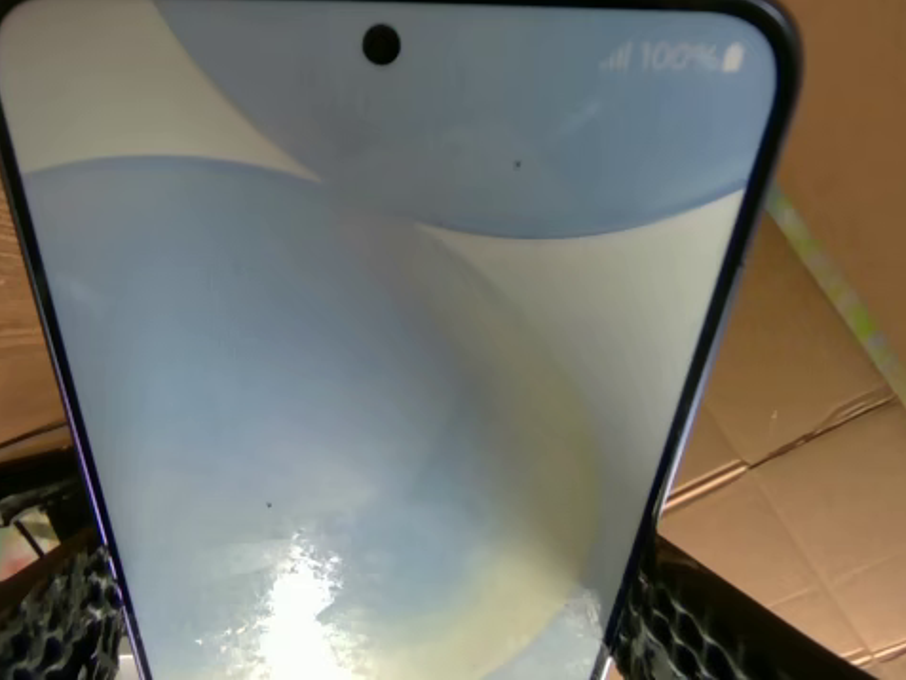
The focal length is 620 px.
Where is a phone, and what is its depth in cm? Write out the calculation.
Pixel: (384, 207)
Opposite edges: (48, 338), (715, 338)
Size in the image = 715 - 48 = 667 px
Actual size ≈ 7.3 cm
Depth = focal length * actual size / size in the image = 620 * 7.3 / 667 = 6.8 cm
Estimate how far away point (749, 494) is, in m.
0.91
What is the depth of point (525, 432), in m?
0.07
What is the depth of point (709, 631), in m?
0.07
